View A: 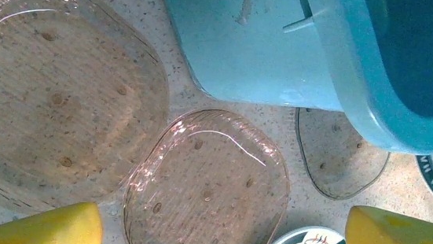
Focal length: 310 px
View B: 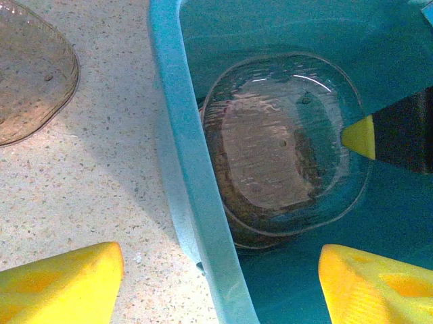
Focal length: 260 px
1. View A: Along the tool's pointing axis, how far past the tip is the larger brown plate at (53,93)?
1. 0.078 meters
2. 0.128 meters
2
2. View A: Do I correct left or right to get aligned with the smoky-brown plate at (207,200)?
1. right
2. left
2
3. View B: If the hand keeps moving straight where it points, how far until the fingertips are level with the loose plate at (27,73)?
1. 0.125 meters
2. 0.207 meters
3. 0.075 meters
2
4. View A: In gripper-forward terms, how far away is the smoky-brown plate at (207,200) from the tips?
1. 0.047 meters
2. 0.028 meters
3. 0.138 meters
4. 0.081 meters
3
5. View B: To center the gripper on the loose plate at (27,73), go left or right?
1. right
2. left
2
